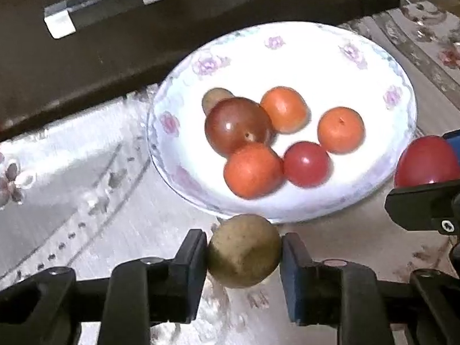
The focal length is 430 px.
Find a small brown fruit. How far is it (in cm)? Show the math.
Location: (244, 259)
Edge pixels: (244, 214), (244, 287)
Apparent size = 287 - 214 = 73 px
Physical size ≈ 2.5 cm
Depth = focal length · physical size / apparent size = 430 · 2.5 / 73 = 14.7 cm
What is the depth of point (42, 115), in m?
0.335
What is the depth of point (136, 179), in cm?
29.4
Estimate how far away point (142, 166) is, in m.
0.301
